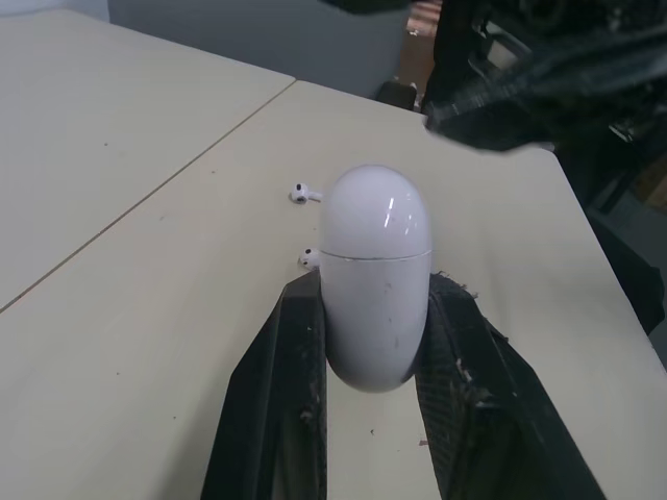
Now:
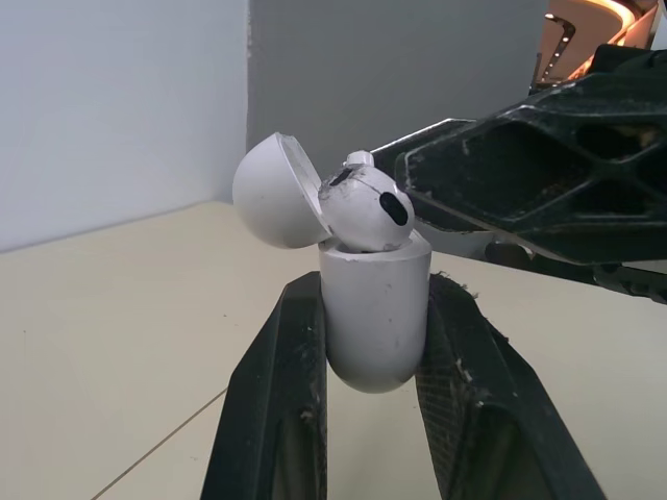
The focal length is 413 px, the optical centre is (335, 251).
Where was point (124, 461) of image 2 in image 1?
[24, 284]
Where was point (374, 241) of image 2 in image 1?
moved
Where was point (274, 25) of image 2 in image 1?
out of view
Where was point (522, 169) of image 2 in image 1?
moved
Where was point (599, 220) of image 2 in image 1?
moved
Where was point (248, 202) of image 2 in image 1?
moved
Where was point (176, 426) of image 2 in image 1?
[77, 251]
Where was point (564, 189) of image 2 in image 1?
moved
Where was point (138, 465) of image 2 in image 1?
[41, 286]
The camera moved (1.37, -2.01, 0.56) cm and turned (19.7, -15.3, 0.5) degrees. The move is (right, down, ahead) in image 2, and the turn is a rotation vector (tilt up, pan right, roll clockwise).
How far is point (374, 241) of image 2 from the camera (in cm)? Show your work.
Same point in image 1: it moved, so can't triangulate
Depth ≈ 6.9 cm
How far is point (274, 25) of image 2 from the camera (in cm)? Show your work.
Same point in image 1: out of view, so can't triangulate
Depth ≈ 74.2 cm
